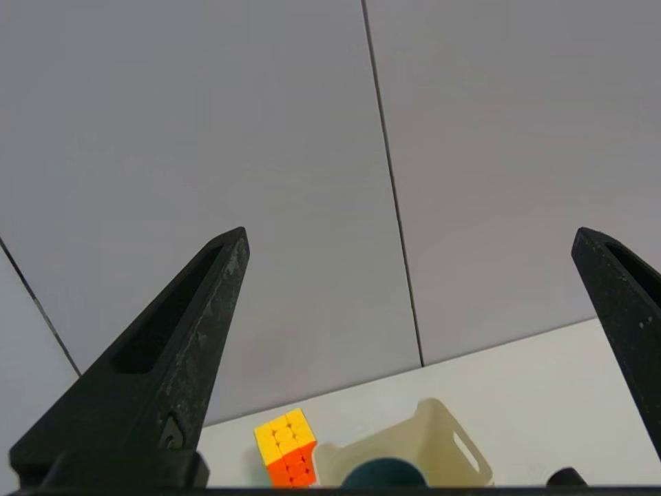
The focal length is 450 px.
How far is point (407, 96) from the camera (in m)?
0.454
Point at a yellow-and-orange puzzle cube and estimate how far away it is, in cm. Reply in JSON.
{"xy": [286, 448], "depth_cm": 45.2}
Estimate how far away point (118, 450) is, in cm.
6.1
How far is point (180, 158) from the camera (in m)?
0.437
